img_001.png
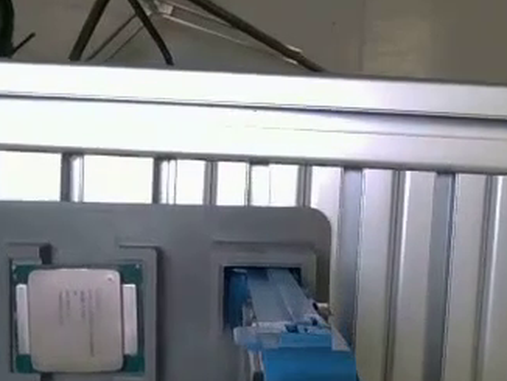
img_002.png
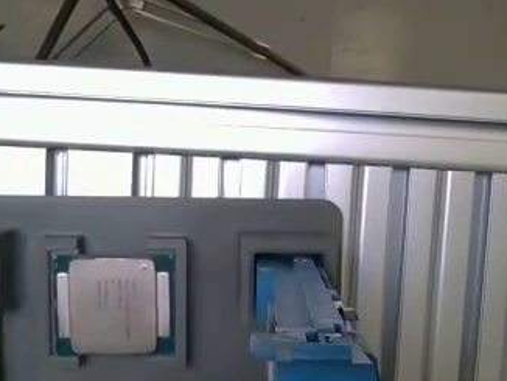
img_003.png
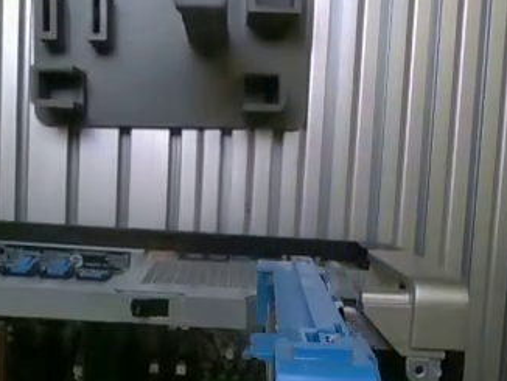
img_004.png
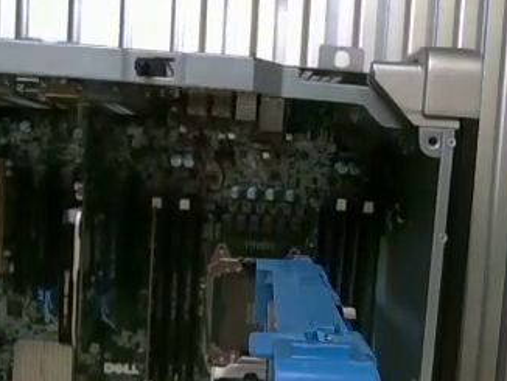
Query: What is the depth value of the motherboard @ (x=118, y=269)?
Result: Its depth is about 18.2 inches.
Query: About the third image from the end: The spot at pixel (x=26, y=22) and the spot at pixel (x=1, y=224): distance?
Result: Straight line: 35.2 inches.
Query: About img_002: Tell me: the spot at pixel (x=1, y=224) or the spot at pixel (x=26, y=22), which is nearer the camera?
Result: That's the spot at pixel (x=1, y=224).
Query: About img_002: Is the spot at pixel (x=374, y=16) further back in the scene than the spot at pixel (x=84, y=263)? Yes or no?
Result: yes
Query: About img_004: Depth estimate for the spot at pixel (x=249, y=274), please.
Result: I'd estimate 18.5 inches.
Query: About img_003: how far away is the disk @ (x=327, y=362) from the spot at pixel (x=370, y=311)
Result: Best guess: 8.4 inches.
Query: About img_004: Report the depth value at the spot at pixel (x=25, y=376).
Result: Close to 18.2 inches.
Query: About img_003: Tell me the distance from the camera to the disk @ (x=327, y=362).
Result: It's about 4.9 inches away.
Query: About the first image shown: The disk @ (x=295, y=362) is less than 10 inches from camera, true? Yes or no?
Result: yes
